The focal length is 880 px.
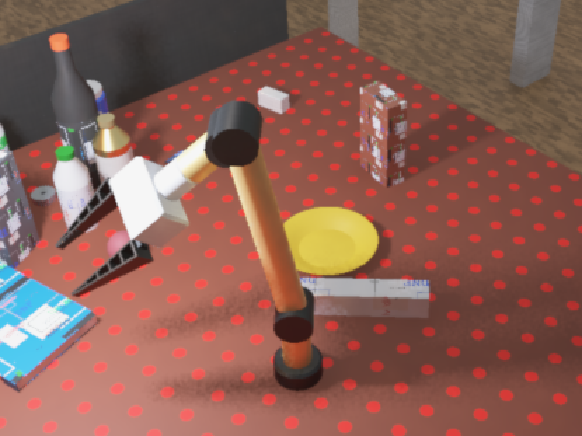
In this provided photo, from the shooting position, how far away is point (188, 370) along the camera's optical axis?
4.356 ft

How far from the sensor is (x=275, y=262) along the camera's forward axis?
1.141m

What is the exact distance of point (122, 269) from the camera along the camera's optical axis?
1.138 m

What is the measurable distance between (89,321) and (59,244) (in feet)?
0.747

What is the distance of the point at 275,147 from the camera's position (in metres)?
1.757

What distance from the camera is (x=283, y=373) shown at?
1270mm

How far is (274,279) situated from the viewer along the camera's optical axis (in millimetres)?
1162

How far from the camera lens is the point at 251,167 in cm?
104.6

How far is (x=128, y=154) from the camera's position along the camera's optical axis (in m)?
1.611

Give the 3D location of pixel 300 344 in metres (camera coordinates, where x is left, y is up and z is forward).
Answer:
(-0.014, -0.178, 1.242)

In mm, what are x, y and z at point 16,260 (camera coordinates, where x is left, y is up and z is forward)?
(468, -72, 1520)

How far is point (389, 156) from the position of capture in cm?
159.4

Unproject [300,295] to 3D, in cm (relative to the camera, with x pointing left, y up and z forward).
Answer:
(-1.3, -10.4, 119.3)
